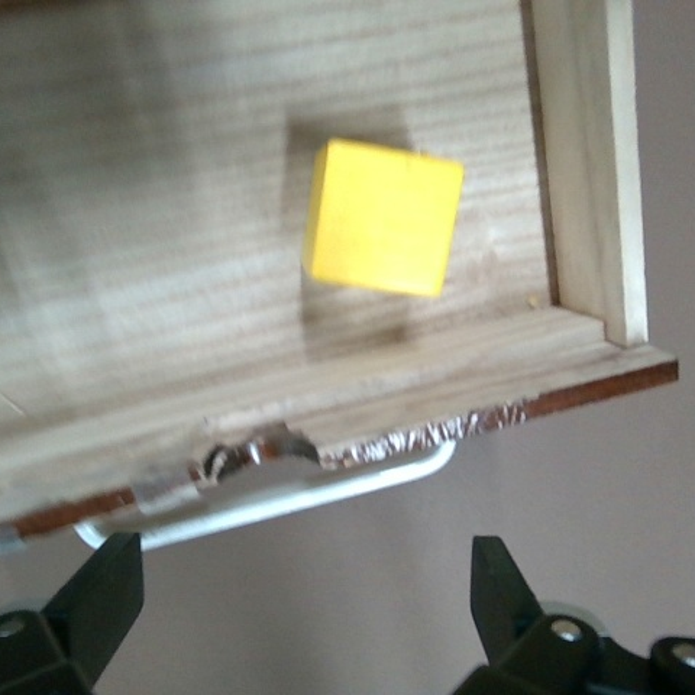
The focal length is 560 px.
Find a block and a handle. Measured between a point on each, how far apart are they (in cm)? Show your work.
Block: at (384, 217), depth ~ 20.0 cm
Handle: at (293, 488), depth ~ 24.3 cm
Difference in the image plane ~ 11.3 cm
Depth difference = 24.3 - 20.0 = 4.3 cm
Distance = sqrt(difference in the image plane**2 + depth difference**2) = sqrt(11.3**2 + 4.3**2) = 12.1 cm
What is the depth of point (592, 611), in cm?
45.0
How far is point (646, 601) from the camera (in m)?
0.455
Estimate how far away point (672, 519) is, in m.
0.443
